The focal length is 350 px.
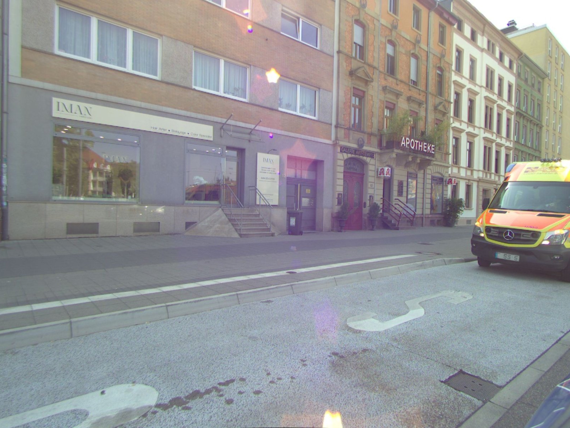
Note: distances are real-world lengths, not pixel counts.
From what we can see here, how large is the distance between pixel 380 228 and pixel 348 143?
511 centimetres

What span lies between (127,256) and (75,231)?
14.0 feet

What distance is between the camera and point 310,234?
15541 millimetres

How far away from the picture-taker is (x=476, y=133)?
2966 centimetres

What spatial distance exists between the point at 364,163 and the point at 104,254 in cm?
1558

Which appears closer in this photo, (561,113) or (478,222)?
(478,222)

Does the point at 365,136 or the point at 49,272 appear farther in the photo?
the point at 365,136

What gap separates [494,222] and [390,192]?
14.6m

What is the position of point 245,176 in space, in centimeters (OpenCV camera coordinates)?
(-169, -156, 1517)

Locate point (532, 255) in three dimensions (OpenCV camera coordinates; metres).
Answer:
(5.13, 0.83, 7.36)

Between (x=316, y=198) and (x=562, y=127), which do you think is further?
(x=562, y=127)

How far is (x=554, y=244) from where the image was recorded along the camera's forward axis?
7154 mm

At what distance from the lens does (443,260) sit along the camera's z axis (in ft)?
28.3

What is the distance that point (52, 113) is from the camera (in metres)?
10.6

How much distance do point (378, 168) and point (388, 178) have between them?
193cm

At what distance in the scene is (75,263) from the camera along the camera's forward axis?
710cm

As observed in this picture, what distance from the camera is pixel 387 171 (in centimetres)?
2065

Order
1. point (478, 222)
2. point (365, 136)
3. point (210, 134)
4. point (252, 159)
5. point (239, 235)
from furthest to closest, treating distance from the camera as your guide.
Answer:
point (365, 136) > point (252, 159) > point (210, 134) > point (239, 235) > point (478, 222)

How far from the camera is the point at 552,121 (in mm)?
43410

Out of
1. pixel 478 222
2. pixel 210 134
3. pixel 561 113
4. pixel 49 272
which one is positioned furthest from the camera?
pixel 561 113

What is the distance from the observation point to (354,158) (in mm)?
20001

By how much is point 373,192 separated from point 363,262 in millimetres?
13858

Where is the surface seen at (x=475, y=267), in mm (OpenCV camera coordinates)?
(4410, 1186, 8202)
